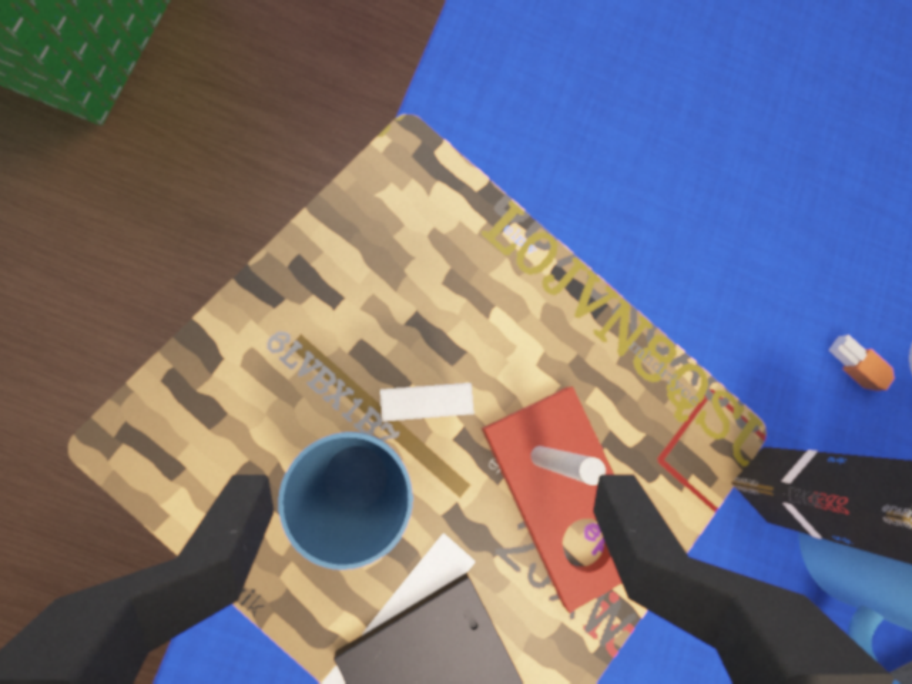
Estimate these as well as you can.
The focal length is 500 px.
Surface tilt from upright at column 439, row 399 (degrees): 90
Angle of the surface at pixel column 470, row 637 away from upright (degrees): 89
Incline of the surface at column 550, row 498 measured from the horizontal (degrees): 0
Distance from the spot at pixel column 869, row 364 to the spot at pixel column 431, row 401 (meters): 0.278
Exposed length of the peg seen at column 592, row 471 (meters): 0.069
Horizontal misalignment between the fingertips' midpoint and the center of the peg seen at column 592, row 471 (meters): 0.072
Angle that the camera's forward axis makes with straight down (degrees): 11
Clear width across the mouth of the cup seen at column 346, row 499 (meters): 0.049
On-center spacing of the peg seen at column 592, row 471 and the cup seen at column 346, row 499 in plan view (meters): 0.100
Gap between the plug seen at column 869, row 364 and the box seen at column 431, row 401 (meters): 0.238
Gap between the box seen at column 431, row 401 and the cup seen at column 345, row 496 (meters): 0.007
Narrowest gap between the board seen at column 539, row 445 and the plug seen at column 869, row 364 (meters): 0.164
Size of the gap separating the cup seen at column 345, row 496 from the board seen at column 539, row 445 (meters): 0.052
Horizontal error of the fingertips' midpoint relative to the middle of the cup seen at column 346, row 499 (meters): 0.030
